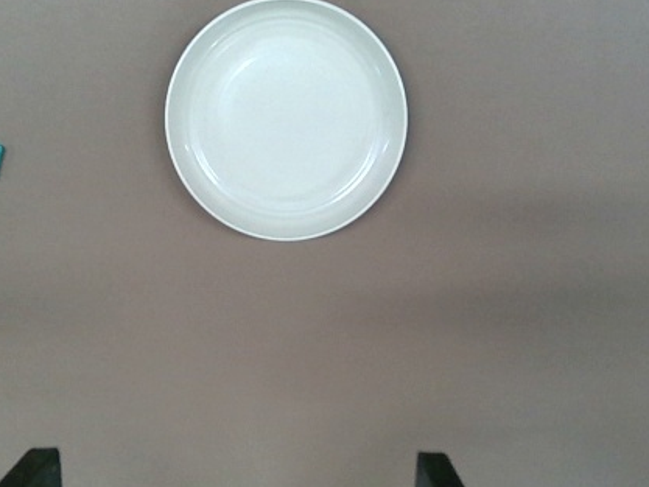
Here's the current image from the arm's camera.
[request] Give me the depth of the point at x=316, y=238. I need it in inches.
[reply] 21.6in
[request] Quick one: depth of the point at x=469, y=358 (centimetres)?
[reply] 59.1cm
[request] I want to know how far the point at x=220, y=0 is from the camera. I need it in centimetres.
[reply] 48.5cm
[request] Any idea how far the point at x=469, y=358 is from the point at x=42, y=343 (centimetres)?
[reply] 41.3cm
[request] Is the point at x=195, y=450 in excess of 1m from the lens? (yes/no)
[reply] No
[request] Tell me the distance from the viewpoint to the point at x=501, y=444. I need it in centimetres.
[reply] 62.1cm
